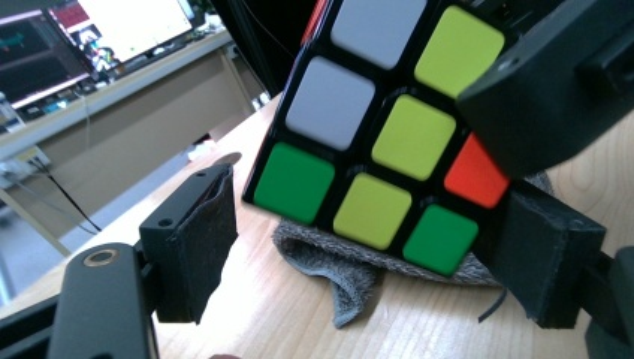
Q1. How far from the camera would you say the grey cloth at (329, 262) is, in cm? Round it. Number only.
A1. 21

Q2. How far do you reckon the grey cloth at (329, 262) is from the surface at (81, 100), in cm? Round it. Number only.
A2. 147

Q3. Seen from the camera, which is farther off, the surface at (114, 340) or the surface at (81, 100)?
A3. surface at (81, 100)

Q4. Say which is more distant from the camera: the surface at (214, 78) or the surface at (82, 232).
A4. surface at (214, 78)

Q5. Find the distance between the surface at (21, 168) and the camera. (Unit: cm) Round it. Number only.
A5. 117

